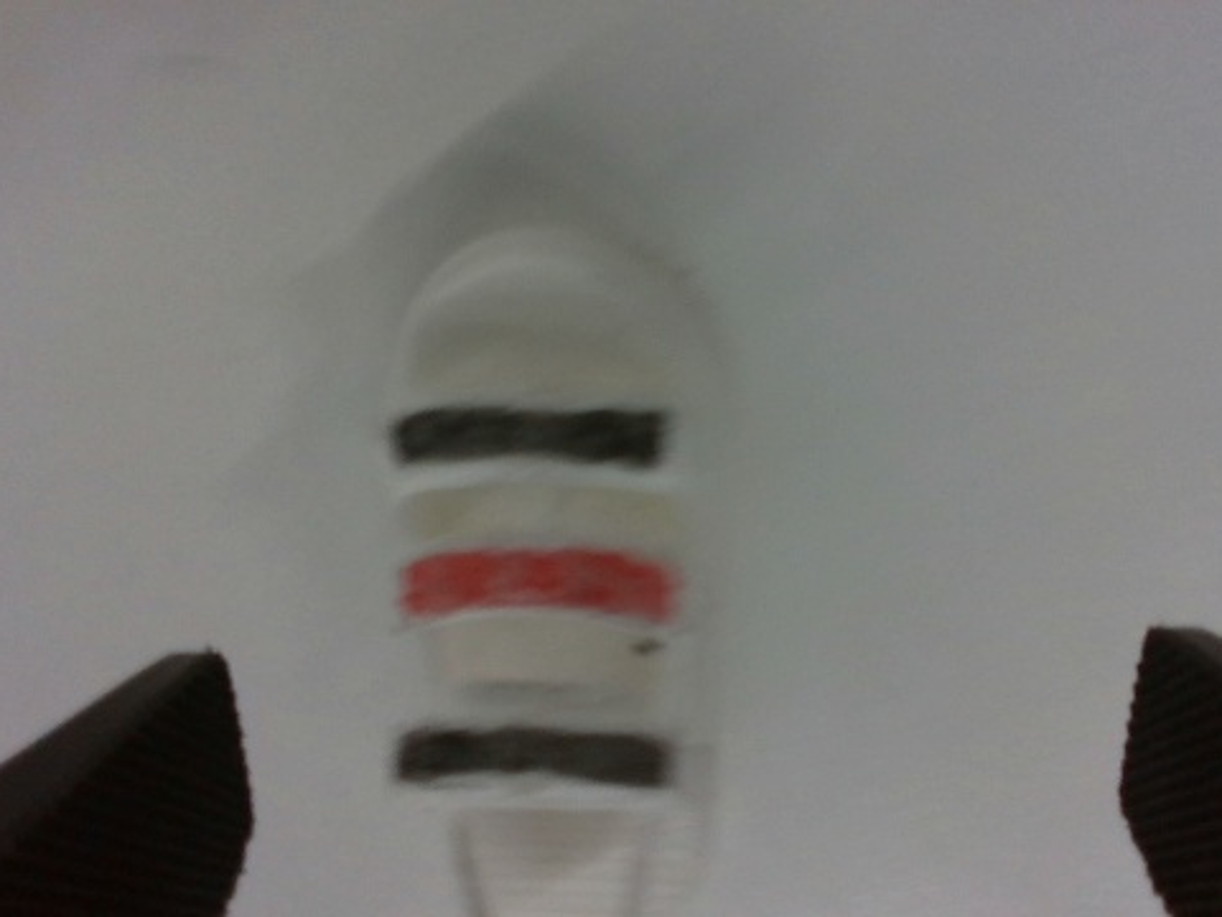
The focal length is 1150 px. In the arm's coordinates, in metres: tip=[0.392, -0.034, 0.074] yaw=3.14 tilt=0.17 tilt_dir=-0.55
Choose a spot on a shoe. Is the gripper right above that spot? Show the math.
Shoe: pixel (535, 587)
Going straight down, the gripper lands at: (754, 505)
Offset right in the picture ≈ -0.028 m
Offset up in the picture ≈ 0.001 m
Picture right, in the arm's axes = (cos(yaw), sin(yaw)) = (cos(3.14), sin(3.14)) = (-1.000, 0.002)
Picture up, in the arm's axes = (-sin(yaw), cos(yaw)) = (-0.002, -1.000)
Move = offset right × picture right + offset up × picture up = -0.028 × (-1.000, 0.002) + 0.001 × (-0.002, -1.000) = (0.028, -0.001) m
New position = tip + move = (0.392, -0.034) + (0.028, -0.001) = (0.420, -0.035) m
Length of the move = √(0.028² + (-0.001)²) = 0.028 m
Lined up (within 0.02 m)? 0.028 ≥ 0.02, so no
